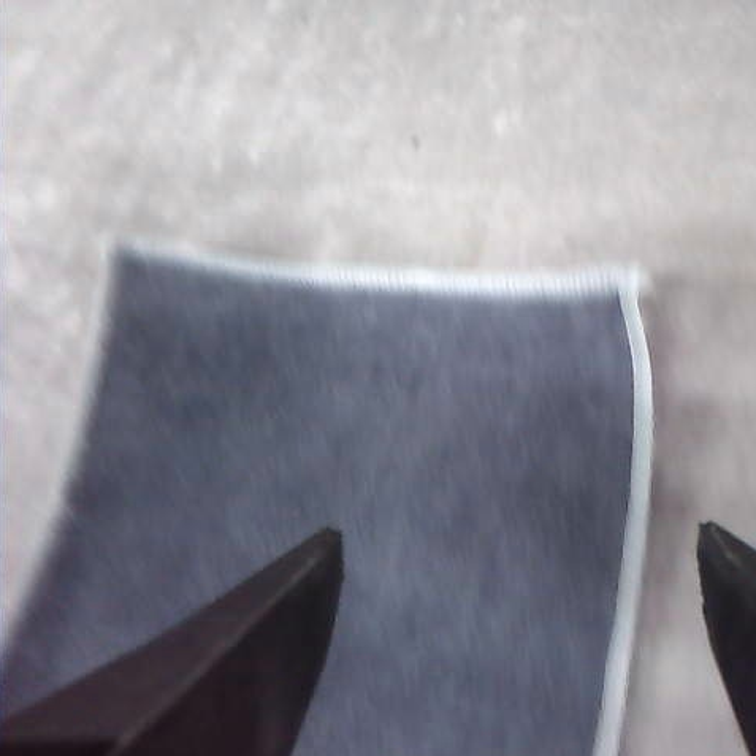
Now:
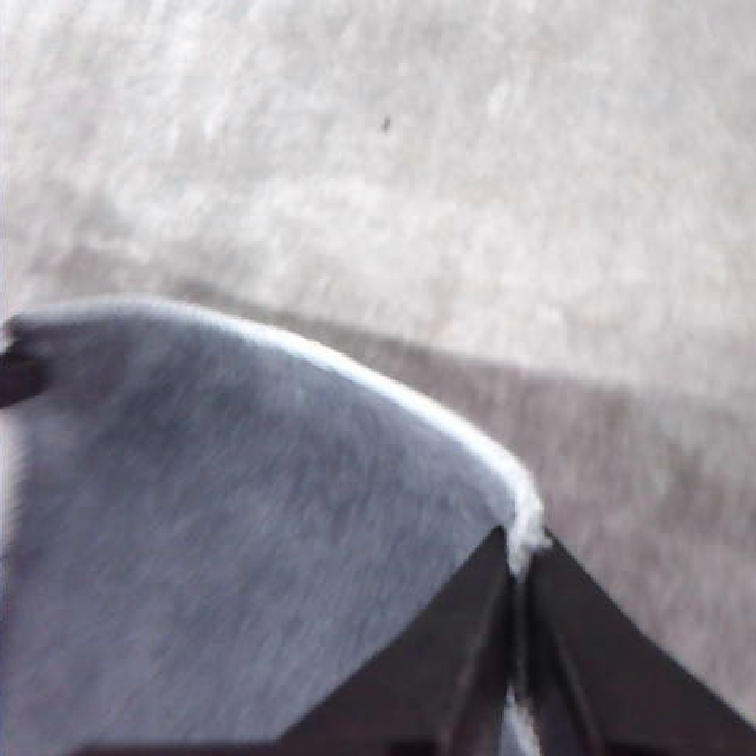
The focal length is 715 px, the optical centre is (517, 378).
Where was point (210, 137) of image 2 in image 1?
[256, 161]
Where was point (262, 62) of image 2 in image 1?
[300, 110]
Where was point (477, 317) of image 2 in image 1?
[504, 251]
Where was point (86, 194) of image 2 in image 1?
[126, 213]
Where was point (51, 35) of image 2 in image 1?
[67, 99]
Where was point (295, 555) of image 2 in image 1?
[377, 424]
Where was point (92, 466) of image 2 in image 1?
[168, 404]
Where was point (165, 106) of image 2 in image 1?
[207, 145]
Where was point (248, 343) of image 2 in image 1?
[317, 291]
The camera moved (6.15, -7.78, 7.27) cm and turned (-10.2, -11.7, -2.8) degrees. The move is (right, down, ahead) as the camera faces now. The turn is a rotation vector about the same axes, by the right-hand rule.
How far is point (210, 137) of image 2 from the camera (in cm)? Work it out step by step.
In image 1: (256, 161)
Lens distortion: small
Without the rotation = (256, 161) rotated by (10.2, 11.7, 2.8) degrees = (414, 18)
Parallax in x = 414 − 210 = 204 px
Pixels from centre = 414 − 517 = -103 px
Depth = (focal length × move right − pixels from centre × move ahead) / parallax = (715 × 6.15 − (-103) × 7.27) / 204 = (4397.25 − (-748.81)) / 204 = 5146.06 / 204 = 25.2 cm
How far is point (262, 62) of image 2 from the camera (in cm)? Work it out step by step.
In image 1: (300, 110)
Lens distortion: small
Without the rotation = (300, 110) rotated by (10.2, 11.7, 2.8) degrees = (457, -41)
Parallax in x = 457 − 262 = 195 px
Pixels from centre = 457 − 517 = -60 px
Depth = (focal length × move right − pixels from centre × move ahead) / parallax = (715 × 6.15 − (-60) × 7.27) / 195 = (4397.25 − (-436.2)) / 195 = 4833.45 / 195 = 24.8 cm
